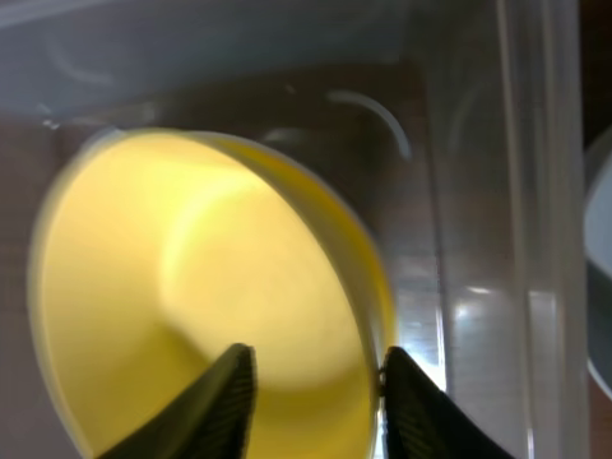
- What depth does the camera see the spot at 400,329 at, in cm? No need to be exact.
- Approx. 17 centimetres.
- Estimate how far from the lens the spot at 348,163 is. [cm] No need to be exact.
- Approx. 16 centimetres.
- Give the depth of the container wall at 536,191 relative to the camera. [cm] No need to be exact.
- Approx. 15 centimetres.
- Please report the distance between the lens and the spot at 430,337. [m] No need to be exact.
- Approx. 0.17 metres.
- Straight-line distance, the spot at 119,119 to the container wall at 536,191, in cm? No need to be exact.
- Approx. 17 centimetres.
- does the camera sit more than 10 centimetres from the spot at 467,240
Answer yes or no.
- Yes.
